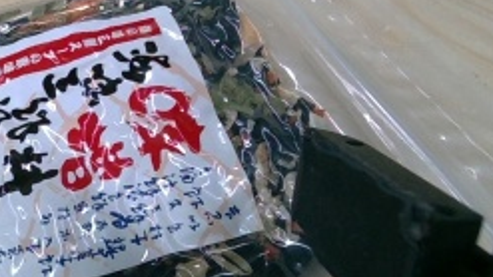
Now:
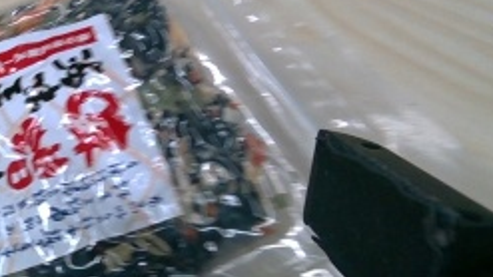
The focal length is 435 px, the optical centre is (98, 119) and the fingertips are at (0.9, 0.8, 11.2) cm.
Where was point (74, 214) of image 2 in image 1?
[140, 221]
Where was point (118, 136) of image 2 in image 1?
[189, 138]
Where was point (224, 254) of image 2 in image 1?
out of view
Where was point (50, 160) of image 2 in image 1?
[112, 160]
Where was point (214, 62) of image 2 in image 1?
[293, 64]
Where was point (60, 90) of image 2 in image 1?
[122, 84]
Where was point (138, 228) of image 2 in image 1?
[214, 242]
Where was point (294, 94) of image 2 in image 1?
[387, 103]
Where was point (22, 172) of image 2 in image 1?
[79, 171]
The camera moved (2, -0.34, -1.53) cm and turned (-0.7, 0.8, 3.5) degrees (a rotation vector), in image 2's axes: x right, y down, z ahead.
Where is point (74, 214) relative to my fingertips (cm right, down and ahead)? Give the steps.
In image 1: (140, 221)
Lens distortion: small
With the camera's turn undone = (140, 221) rotated by (0.7, -0.8, -3.5) degrees = (140, 213)
Disparity in x = 140 - 74 = 66 px
Pixels from centre = 140 - 98 = 42 px
Depth = (focal length * move right - pixels from centre * move ahead) / disparity = (435 * 2 - 42 * (-1.53)) / 66 = (870 - (-64.26)) / 66 = 934.26 / 66 = 14.2 cm
Right of the camera = (x - centre x) * depth / focal length = (74 - 98) * 14.2 / 435 = -0.8 cm
Down from the camera = (y - centre y) * depth / focal length = (214 - 119) * 14.2 / 435 = 3.1 cm
Offset = (right, down, depth) - fingertips = (-0.8, 3.1, 14.2) - (0.9, 0.8, 11.2) = (-1.7, 2.3, 3.0) cm
Is that point where the fingertips would close? no
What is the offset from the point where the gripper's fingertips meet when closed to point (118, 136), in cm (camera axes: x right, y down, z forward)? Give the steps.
In image 1: (189, 138)
Lens distortion: small
With the camera's turn undone = (189, 138) rotated by (0.7, -0.8, -3.5) degrees = (183, 127)
Disparity in x = 183 - 118 = 65 px
Pixels from centre = 183 - 98 = 85 px
Depth = (focal length * move right - pixels from centre * move ahead) / disparity = (435 * 2 - 85 * (-1.53)) / 65 = (870 - (-130.05)) / 65 = 1000.05 / 65 = 15.4 cm
Right of the camera = (x - centre x) * depth / focal length = (118 - 98) * 15.4 / 435 = 0.7 cm
Down from the camera = (y - centre y) * depth / focal length = (136 - 119) * 15.4 / 435 = 0.6 cm
Offset = (right, down, depth) - fingertips = (0.7, 0.6, 15.4) - (0.9, 0.8, 11.2) = (-0.2, -0.2, 4.2) cm
Is that point where the fingertips would close? no
